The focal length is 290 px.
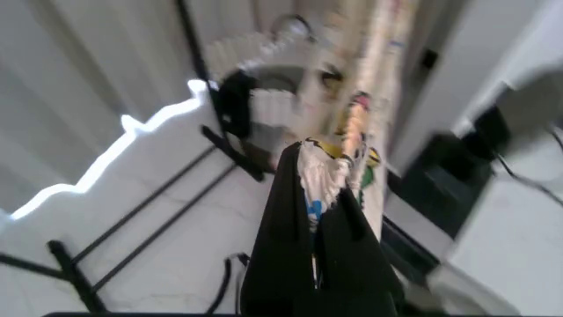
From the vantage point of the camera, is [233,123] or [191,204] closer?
[233,123]

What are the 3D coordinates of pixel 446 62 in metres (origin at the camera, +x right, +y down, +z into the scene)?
(0.433, -0.251, 0.734)

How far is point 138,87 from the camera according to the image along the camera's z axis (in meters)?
1.14

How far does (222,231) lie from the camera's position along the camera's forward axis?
1.08 meters

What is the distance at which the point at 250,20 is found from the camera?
1.33 m

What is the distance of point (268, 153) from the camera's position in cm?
107.4

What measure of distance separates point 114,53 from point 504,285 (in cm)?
153.3

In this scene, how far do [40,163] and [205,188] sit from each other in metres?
0.58

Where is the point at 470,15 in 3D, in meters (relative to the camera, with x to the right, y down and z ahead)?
(0.431, -0.326, 0.638)

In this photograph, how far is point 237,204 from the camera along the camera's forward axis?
1.14 metres

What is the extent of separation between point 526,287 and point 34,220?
5.820 ft

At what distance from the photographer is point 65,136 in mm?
1035

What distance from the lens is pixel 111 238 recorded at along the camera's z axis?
3.519ft

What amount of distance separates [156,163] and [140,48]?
0.47m

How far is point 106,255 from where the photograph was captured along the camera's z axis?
1037 millimetres

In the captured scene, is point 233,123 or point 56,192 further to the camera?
point 56,192

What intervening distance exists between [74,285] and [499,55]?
1383mm

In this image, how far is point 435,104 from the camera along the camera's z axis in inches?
32.37

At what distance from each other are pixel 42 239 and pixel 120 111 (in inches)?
22.14

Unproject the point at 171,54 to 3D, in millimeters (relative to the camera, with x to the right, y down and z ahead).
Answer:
(-432, -422, 1137)
